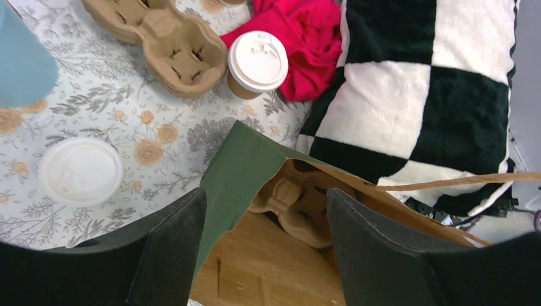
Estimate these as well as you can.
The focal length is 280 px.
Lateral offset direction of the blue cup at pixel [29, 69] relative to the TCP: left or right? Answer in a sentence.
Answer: To center on the blue cup at pixel [29, 69], the arm must translate left.
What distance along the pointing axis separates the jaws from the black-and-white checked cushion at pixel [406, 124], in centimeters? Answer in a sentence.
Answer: The fingertips would draw level with the black-and-white checked cushion at pixel [406, 124] after a forward move of 21.7 centimeters.
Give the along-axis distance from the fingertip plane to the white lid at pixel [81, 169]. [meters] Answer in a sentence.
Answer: The forward offset of the white lid at pixel [81, 169] from the gripper's fingertips along the approach axis is 0.137 meters.
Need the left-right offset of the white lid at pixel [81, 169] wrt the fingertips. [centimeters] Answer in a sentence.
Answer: Centering the tool tip on the white lid at pixel [81, 169] calls for a sideways translation of 25.0 centimeters left.
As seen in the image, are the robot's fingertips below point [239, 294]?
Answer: No.
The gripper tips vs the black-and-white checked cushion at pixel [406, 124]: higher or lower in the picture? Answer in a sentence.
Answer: In the picture, the gripper tips appear lower than the black-and-white checked cushion at pixel [406, 124].
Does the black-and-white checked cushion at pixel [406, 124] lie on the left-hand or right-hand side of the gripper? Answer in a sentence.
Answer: The black-and-white checked cushion at pixel [406, 124] lies to the gripper's right.
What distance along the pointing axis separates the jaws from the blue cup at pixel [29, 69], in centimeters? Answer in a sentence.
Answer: Along where the gripper points, the separation between its tips and the blue cup at pixel [29, 69] is 20.5 centimeters.
